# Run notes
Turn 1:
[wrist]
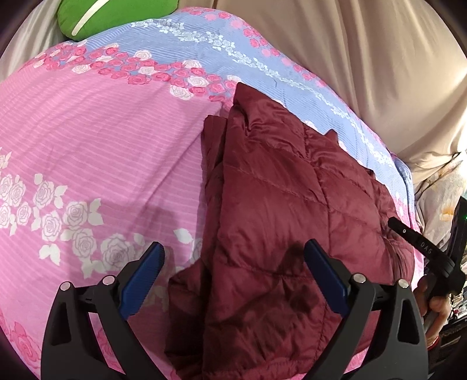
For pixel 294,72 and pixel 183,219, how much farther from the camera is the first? 30.6 cm.
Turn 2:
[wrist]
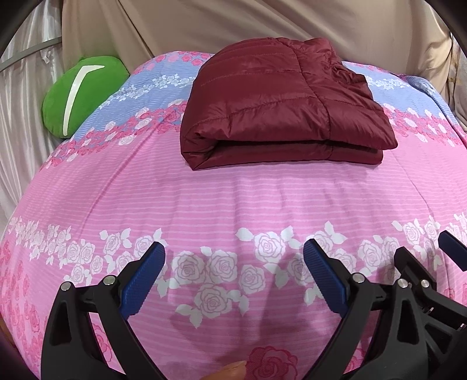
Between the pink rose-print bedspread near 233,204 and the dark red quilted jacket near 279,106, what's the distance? 9.9 cm.
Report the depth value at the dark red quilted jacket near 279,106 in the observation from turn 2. 14.5 cm.
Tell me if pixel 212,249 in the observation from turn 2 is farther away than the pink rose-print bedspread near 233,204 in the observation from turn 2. No.
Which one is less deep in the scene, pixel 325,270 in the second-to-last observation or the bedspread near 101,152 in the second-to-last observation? Pixel 325,270 in the second-to-last observation.
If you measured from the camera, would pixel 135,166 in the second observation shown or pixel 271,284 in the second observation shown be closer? Pixel 271,284 in the second observation shown.
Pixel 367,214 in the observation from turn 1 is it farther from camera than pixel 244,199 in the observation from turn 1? Yes.
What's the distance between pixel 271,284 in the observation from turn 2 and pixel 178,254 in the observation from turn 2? 7.3 cm.
